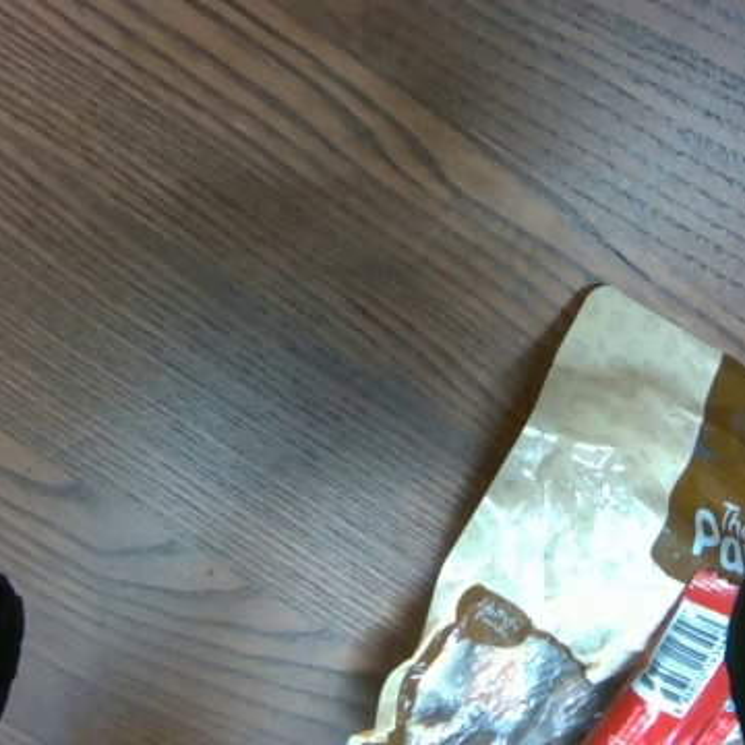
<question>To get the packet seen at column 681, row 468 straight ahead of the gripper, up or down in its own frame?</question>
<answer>Go down.</answer>
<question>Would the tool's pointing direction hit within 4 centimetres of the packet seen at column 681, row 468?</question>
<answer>no</answer>
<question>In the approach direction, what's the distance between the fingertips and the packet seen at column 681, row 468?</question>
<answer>About 8.6 centimetres along the axis.</answer>
